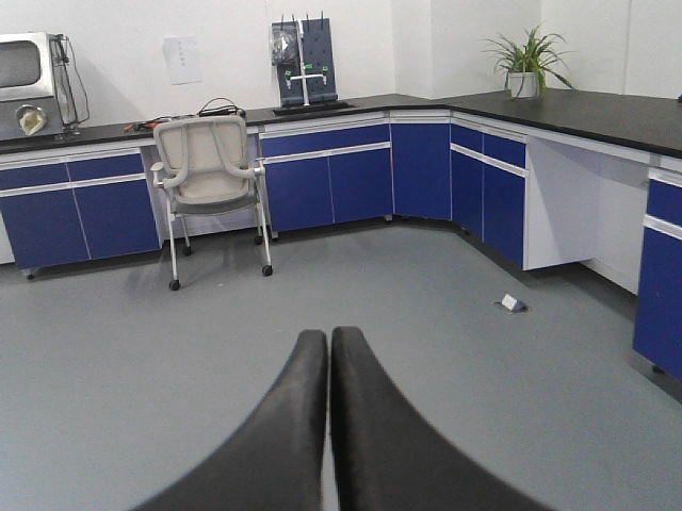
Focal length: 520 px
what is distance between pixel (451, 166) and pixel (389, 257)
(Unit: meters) Approximately 0.635 m.
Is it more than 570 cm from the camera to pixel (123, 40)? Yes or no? no
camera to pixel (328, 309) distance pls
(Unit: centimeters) About 230.8 cm.
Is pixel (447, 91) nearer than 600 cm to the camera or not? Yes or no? yes
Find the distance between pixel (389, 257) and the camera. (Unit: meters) The depth is 2.808 m.
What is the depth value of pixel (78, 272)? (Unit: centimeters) It's about 305.6 cm away.
